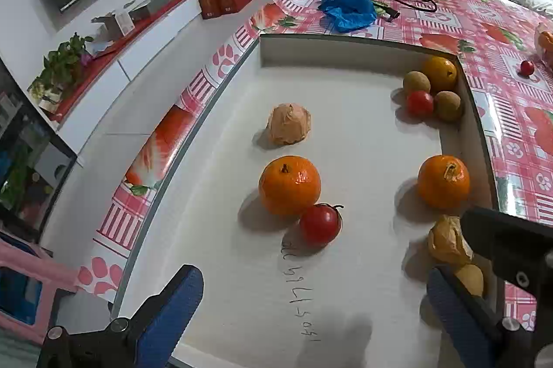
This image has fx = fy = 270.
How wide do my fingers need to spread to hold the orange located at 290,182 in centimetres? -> 3.6cm
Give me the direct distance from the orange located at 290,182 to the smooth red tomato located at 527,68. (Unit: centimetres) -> 34.9cm
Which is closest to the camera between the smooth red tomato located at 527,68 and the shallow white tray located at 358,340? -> The shallow white tray
